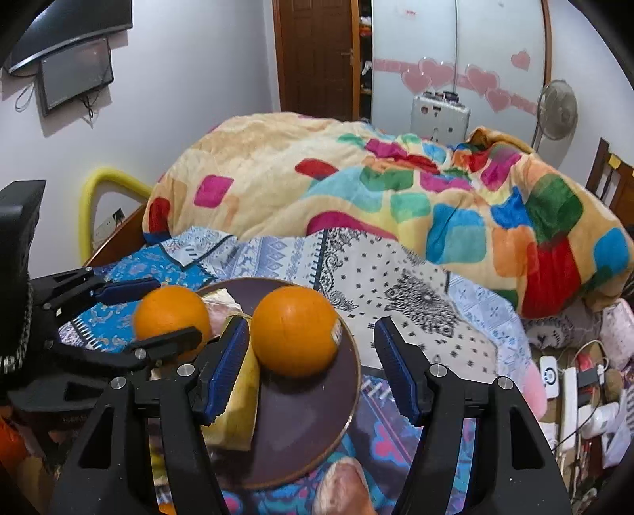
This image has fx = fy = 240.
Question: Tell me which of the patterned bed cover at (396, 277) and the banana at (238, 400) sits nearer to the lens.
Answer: banana

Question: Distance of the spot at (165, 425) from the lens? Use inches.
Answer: 1.9

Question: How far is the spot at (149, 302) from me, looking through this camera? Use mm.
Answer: 148

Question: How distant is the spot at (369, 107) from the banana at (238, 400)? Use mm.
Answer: 1965

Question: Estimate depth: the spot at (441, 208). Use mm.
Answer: 391

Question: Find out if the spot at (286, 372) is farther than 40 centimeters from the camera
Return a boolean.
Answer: False

